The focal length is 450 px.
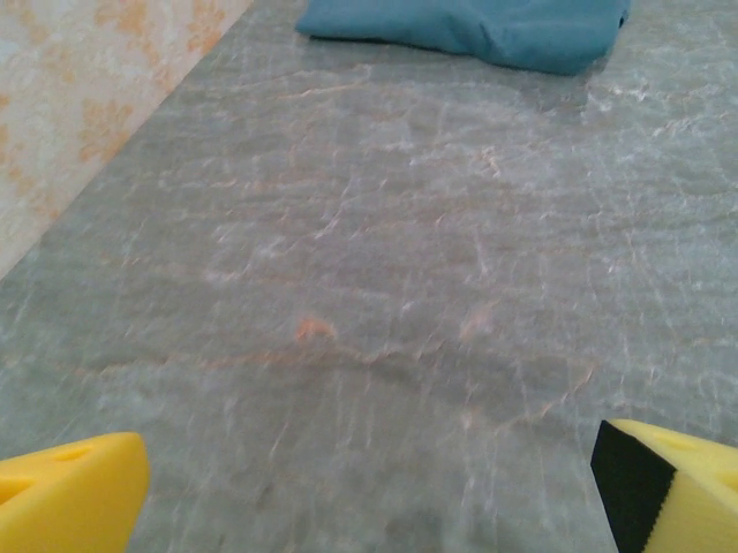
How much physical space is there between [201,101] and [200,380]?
7.81 inches

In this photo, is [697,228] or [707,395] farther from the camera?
[697,228]

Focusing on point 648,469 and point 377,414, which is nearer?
point 648,469

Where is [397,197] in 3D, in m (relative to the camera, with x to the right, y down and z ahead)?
(0.019, -0.044, 0.249)

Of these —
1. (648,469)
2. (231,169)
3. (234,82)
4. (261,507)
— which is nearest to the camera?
(648,469)

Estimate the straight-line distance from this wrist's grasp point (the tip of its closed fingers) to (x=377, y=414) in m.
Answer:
0.098

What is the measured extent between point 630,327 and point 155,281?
0.752 ft

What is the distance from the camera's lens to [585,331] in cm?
20.1

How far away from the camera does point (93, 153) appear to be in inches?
13.05

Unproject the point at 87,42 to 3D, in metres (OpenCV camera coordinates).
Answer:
(-0.186, -0.158, 0.302)

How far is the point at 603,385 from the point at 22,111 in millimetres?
354

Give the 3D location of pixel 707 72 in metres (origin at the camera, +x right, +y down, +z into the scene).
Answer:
(0.217, -0.130, 0.283)

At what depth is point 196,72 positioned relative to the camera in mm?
323

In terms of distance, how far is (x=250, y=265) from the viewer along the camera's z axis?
0.764 feet

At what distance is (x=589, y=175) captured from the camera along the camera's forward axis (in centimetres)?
24.7

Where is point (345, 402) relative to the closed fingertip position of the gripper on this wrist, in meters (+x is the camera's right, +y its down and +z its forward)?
(-0.009, 0.019, 0.099)

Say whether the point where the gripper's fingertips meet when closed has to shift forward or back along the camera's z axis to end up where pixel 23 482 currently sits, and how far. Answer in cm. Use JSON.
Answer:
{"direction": "back", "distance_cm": 2.2}

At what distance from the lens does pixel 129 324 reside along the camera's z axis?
0.221m

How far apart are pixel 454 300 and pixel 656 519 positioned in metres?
0.142

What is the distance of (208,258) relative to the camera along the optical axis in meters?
0.238

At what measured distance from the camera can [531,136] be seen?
0.872 feet

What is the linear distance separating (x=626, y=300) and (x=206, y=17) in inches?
15.84

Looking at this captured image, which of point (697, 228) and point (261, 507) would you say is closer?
point (261, 507)

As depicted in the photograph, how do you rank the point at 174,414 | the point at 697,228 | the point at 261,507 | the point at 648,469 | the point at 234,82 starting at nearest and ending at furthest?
the point at 648,469 < the point at 261,507 < the point at 174,414 < the point at 697,228 < the point at 234,82

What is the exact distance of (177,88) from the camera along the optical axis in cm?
31.5

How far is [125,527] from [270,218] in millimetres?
180

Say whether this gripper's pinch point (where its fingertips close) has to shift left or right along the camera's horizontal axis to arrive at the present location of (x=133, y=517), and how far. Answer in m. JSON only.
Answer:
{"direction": "left", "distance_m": 0.047}
